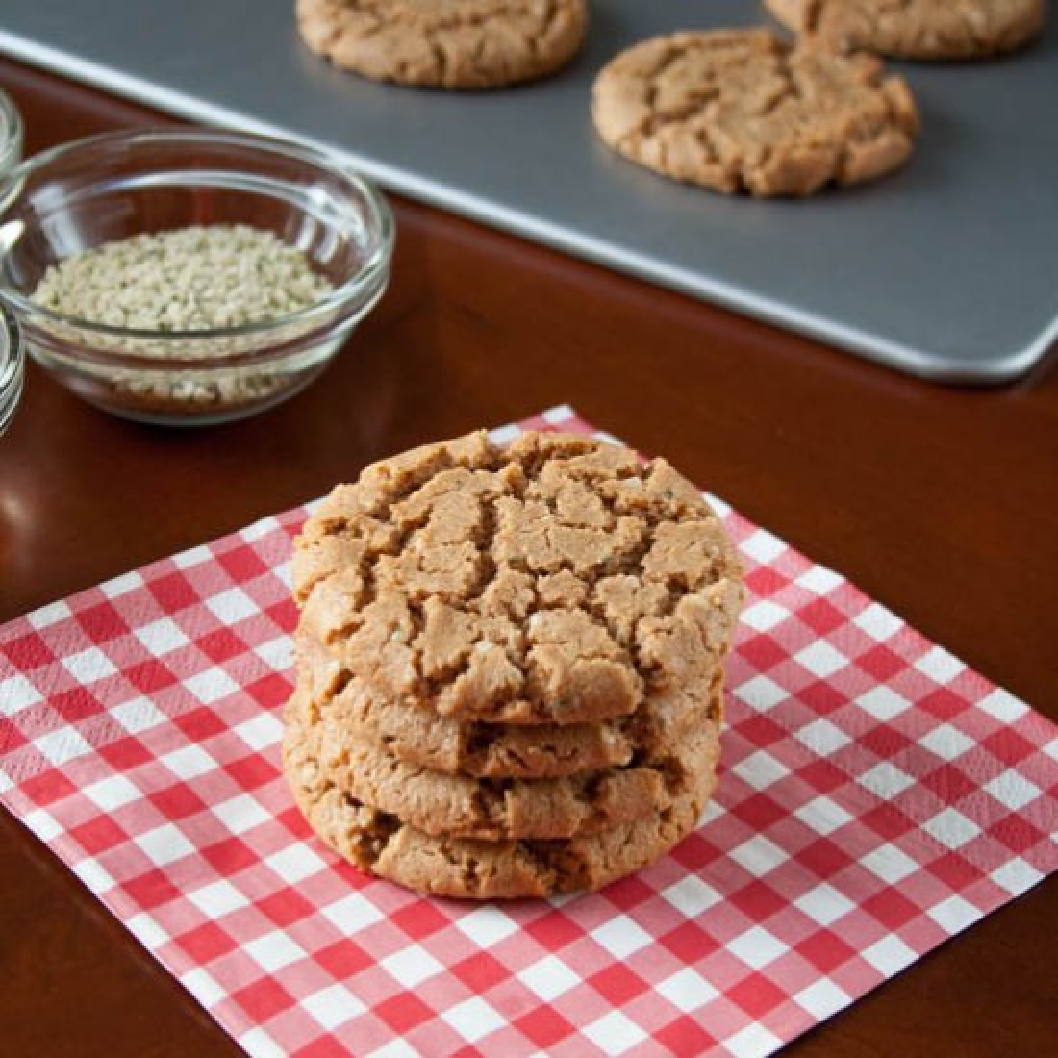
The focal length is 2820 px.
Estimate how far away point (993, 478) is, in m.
0.55
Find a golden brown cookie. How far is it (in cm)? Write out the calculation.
Location: (518, 579)
Endpoints: (295, 572), (741, 587)
Span in the image = sqrt((741 - 295)^2 + (587 - 572)^2) = 446 px
Physical span: about 7.1 cm
Distance from the camera = focal length * physical span / span in the image = 2820 * 7.1 / 446 = 44.9 cm
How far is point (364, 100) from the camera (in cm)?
67.2
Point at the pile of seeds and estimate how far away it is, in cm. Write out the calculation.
Location: (183, 310)
Endpoints: (37, 302), (329, 291)
Span in the image = sqrt((329 - 37)^2 + (302 - 291)^2) = 292 px
Physical span: about 5.8 cm
Distance from the camera = focal length * physical span / span in the image = 2820 * 5.8 / 292 = 56.0 cm
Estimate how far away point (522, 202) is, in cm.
63.2
